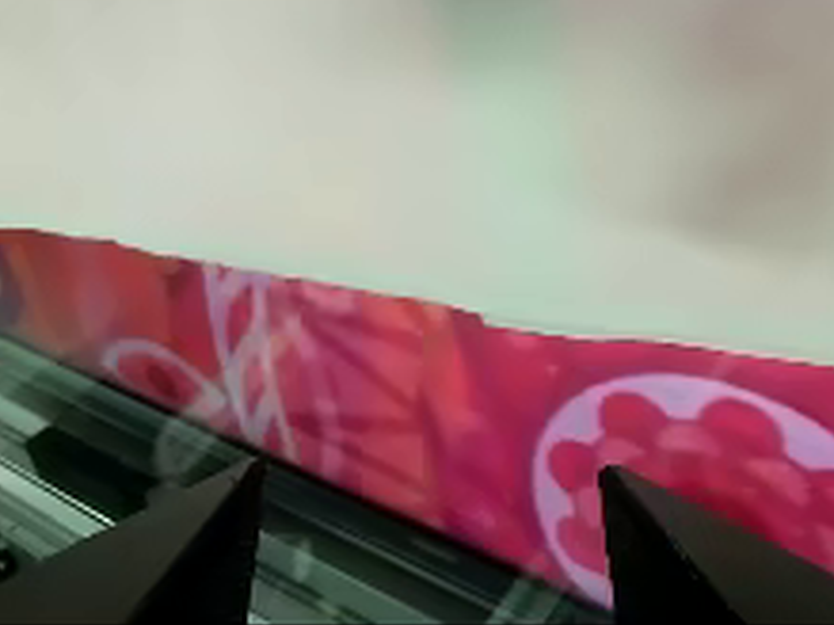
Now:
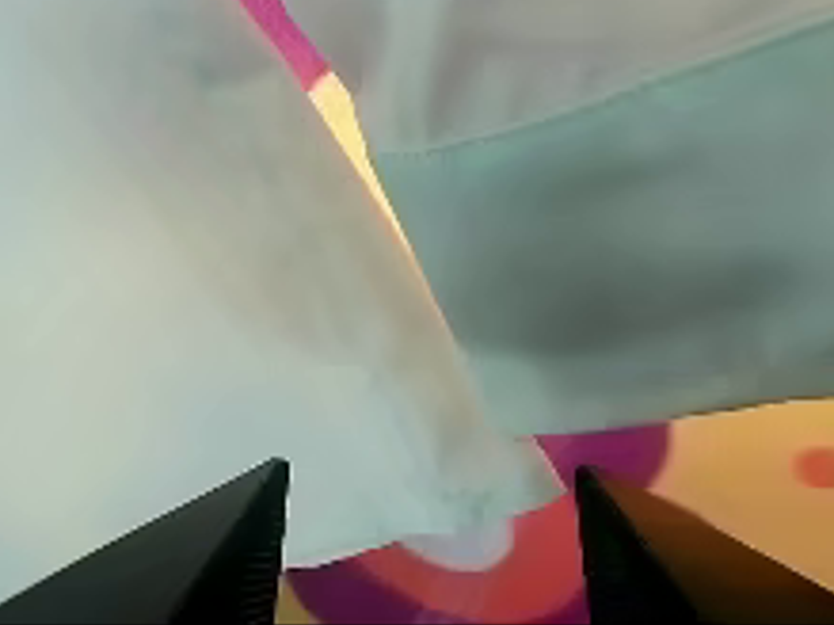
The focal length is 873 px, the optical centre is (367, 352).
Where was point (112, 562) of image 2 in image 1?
on the gripper
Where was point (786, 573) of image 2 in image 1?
on the gripper
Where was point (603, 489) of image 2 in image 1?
on the gripper
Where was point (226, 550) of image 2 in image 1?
on the gripper
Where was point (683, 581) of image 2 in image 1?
on the gripper
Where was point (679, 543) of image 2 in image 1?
on the gripper
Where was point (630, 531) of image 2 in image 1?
on the gripper
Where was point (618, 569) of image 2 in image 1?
on the gripper
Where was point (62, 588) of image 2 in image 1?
on the gripper
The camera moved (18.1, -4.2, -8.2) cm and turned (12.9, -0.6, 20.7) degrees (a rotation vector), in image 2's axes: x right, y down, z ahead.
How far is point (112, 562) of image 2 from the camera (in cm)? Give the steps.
In image 1: it moves with the camera, so can't triangulate
Estimated depth ~ 11.7 cm
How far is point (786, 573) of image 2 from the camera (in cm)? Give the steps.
In image 1: it moves with the camera, so can't triangulate
Estimated depth ~ 11.4 cm
